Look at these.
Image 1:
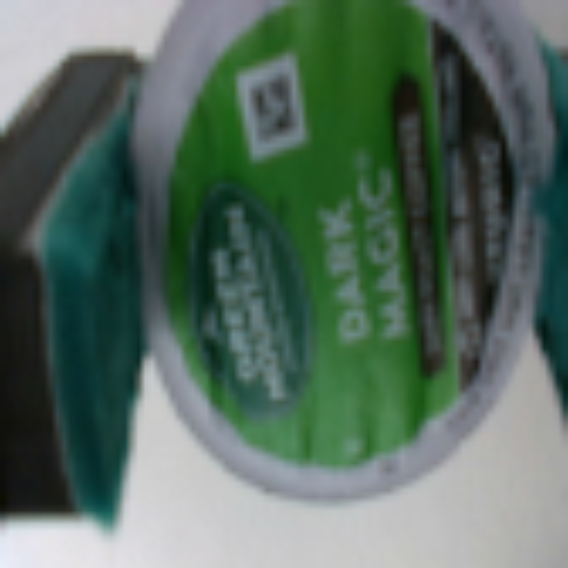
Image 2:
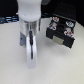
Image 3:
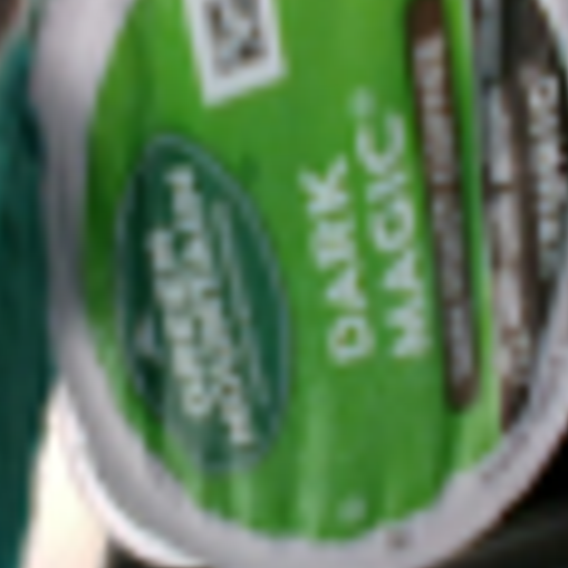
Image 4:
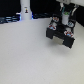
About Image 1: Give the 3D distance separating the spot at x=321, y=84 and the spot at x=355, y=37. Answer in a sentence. The vector from the spot at x=321, y=84 to the spot at x=355, y=37 has a length of 0.011 m.
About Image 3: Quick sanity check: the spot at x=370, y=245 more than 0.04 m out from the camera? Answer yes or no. yes
